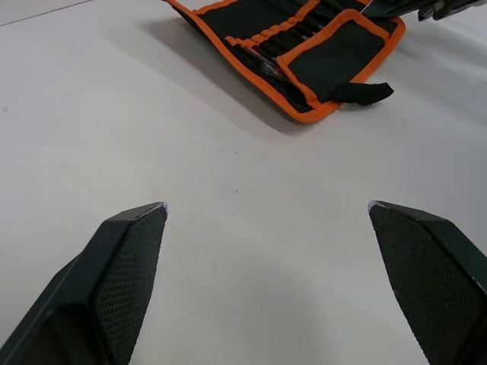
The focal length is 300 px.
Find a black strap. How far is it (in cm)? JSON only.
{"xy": [364, 92], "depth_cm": 22.3}
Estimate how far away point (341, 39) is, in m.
0.268
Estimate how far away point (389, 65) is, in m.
0.279
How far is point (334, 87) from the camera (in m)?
0.225
